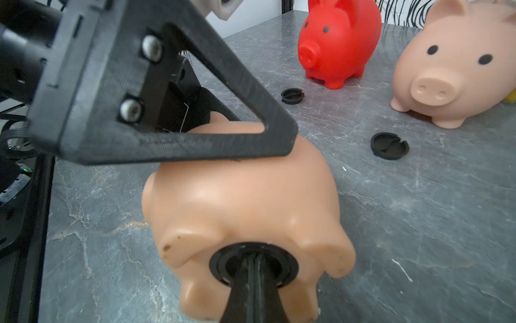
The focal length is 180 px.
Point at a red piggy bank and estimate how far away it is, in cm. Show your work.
Location: (338, 42)
Opposite edges: (297, 44), (377, 44)
Span in pixels = 377 - 297 = 80 px
Actual span: about 10.9 cm
Depth = focal length * actual span / span in pixels = 180 * 10.9 / 80 = 24.5 cm
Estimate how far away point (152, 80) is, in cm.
6.5
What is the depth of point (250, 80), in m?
0.07
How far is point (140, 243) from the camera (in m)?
0.17
